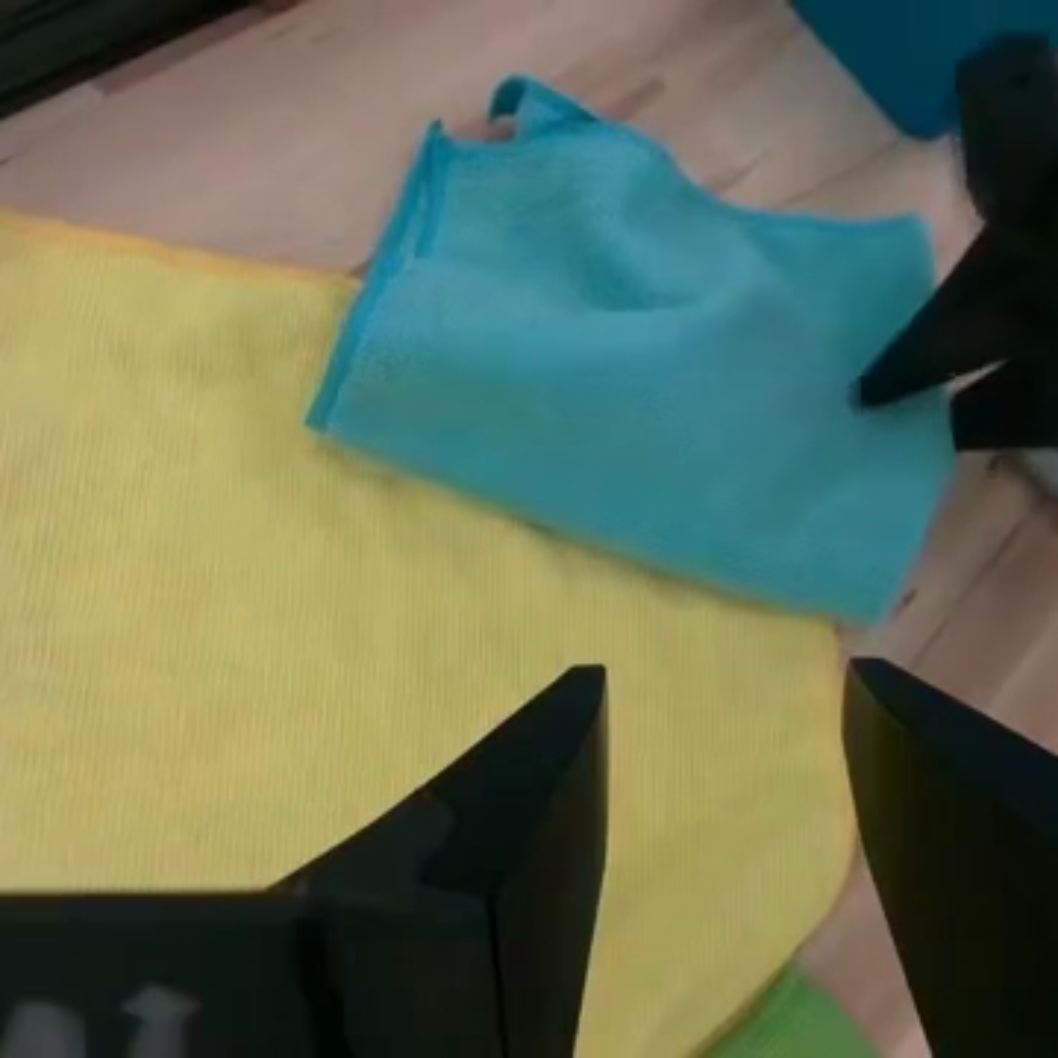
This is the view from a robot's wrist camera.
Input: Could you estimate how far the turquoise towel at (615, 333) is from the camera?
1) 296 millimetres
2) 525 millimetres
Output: 1
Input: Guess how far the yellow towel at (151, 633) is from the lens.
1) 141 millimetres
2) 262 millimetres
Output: 2
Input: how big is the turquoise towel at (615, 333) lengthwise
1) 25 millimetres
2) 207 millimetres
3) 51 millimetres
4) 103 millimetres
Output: 2
